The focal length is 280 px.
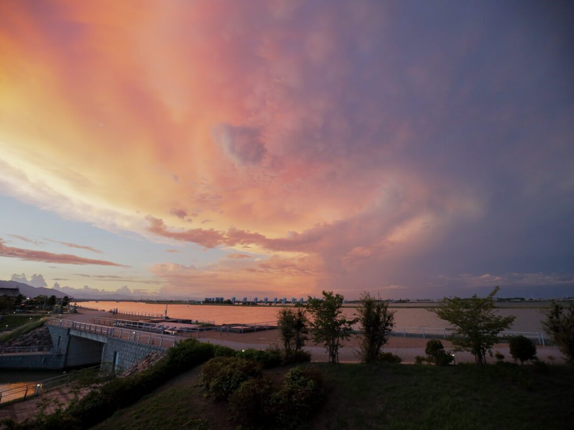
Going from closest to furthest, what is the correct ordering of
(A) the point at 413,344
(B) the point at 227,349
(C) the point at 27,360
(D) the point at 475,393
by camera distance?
(D) the point at 475,393
(B) the point at 227,349
(A) the point at 413,344
(C) the point at 27,360

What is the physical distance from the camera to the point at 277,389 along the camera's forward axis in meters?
12.6

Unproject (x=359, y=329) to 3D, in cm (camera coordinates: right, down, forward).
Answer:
(399, 641, 1536)

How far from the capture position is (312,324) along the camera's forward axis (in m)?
16.3

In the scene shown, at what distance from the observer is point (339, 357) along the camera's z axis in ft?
60.8

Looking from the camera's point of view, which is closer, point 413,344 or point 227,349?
point 227,349

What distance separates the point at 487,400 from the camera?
10.0 meters

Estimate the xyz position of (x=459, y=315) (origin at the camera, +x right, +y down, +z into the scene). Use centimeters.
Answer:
(840, 496, 1363)

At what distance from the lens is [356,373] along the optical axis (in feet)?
44.2

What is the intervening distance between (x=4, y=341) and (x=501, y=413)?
6586 cm

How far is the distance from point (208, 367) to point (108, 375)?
21.4 feet

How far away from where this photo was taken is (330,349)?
15.8 m

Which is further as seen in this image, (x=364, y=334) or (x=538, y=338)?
(x=538, y=338)

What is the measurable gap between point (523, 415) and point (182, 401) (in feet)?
46.5

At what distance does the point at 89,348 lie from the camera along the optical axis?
39.3m

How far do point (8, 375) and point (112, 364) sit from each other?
29.4 meters

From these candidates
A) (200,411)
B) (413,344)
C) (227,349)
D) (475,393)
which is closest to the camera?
(475,393)

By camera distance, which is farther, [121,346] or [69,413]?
[121,346]

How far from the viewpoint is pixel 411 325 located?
4590cm

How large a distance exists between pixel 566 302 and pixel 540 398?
26.4 ft

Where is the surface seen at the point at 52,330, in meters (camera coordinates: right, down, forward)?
(-35.02, 17.45, 41.30)

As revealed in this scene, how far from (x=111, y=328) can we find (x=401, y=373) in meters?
29.8

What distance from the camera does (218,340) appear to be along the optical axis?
2715cm
